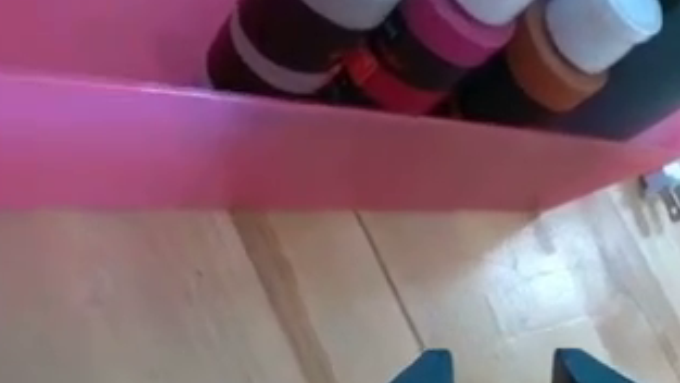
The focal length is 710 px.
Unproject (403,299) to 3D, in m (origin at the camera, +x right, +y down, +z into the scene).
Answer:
(0.021, 0.036, 0.236)

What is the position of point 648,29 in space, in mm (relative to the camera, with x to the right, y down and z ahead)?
(86, -46, 192)

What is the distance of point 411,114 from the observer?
0.711 feet

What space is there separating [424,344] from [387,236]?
40mm

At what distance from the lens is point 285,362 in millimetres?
206

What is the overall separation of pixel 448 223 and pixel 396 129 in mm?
90

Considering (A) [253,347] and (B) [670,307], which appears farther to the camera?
(B) [670,307]

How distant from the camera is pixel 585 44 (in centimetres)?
19.8

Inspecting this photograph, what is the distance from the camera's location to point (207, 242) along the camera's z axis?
21.2 cm

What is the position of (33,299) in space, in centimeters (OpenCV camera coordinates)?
(-7.4, 2.7, 18.3)

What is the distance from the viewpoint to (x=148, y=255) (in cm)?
20.2

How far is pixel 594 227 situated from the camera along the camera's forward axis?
30.6 cm

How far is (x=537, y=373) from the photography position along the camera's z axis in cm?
25.0

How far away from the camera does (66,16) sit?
0.22m

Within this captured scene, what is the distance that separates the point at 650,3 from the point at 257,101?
0.392 feet

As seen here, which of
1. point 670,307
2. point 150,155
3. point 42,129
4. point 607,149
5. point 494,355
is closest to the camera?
point 42,129

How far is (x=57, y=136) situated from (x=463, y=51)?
102mm

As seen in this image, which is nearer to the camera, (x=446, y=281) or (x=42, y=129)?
(x=42, y=129)

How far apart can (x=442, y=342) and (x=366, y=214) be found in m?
0.05

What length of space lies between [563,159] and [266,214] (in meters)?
0.10

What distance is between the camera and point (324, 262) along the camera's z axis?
228mm

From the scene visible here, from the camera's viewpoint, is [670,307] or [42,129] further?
[670,307]

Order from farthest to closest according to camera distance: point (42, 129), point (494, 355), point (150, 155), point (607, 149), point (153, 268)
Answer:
point (494, 355) → point (607, 149) → point (153, 268) → point (150, 155) → point (42, 129)
